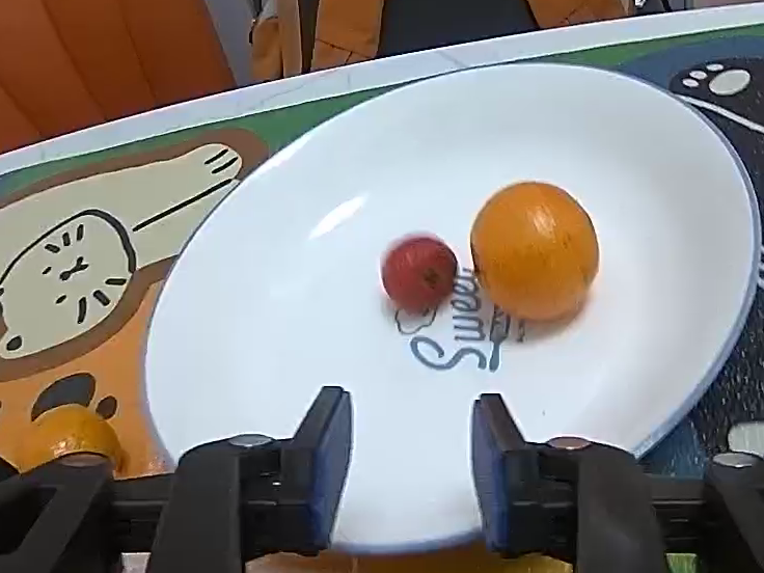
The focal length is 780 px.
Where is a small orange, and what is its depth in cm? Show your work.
Position in the image: (533, 232)
Edges: (524, 182), (545, 319)
Apparent size = sqrt((545 - 524)^2 + (319 - 182)^2) = 139 px
Physical size: about 4.4 cm
Distance from the camera = focal length * physical size / apparent size = 780 * 4.4 / 139 = 24.7 cm
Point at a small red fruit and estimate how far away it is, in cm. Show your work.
Position in the image: (417, 269)
Edges: (419, 235), (419, 311)
Apparent size = 311 - 235 = 76 px
Physical size: about 2.7 cm
Distance from the camera = focal length * physical size / apparent size = 780 * 2.7 / 76 = 27.7 cm
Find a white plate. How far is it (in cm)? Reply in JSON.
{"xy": [273, 306], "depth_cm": 29.5}
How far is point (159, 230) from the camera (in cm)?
39.6
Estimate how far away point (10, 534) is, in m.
0.079
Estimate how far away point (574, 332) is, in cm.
24.6
